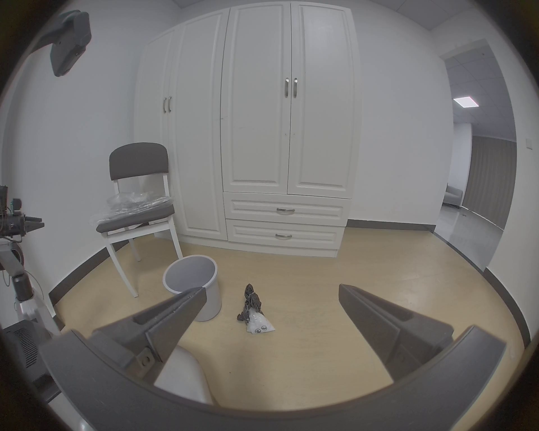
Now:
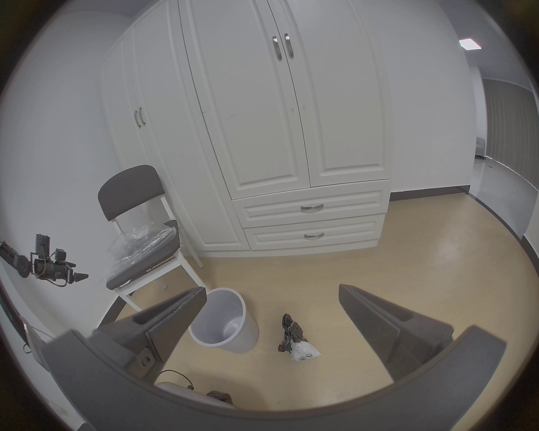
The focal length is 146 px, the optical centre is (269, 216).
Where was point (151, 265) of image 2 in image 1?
[146, 219]
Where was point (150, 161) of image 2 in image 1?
[164, 143]
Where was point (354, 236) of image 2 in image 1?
[317, 243]
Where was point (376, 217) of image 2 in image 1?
[337, 229]
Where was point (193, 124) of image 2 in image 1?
[210, 124]
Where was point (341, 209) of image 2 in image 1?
[308, 217]
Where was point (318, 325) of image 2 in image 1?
[275, 307]
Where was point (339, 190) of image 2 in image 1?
[309, 201]
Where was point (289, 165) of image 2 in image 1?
[274, 174]
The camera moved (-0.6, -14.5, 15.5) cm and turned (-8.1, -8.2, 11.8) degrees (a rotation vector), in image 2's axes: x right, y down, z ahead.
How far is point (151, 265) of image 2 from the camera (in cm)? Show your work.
Same point in image 1: (146, 219)
Lens distortion: too large to triangulate
Depth ≈ 44.0 cm
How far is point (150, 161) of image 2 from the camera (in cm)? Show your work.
Same point in image 1: (164, 143)
Lens distortion: too large to triangulate
Depth ≈ 67.8 cm
